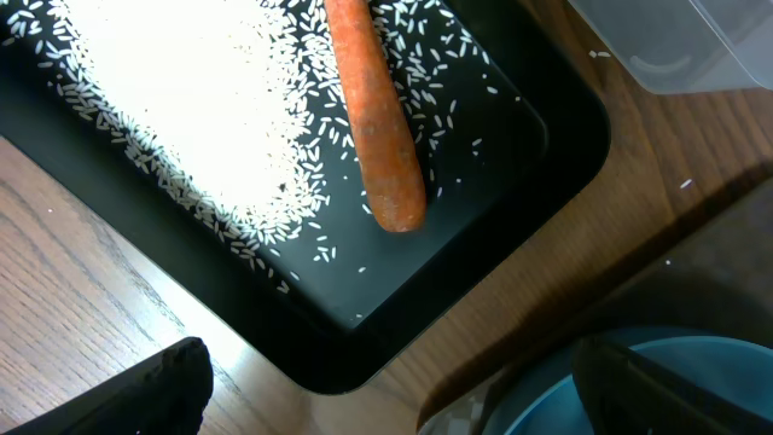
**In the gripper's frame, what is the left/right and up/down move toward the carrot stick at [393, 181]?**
right by 0.1 inches, up by 0.3 inches

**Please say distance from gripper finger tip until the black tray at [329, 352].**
5.2 inches

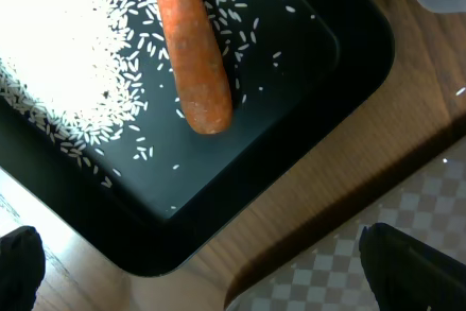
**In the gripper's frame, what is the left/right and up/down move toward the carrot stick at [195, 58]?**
left by 0.1 inches, up by 0.9 inches

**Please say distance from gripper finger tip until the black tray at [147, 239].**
5.2 inches

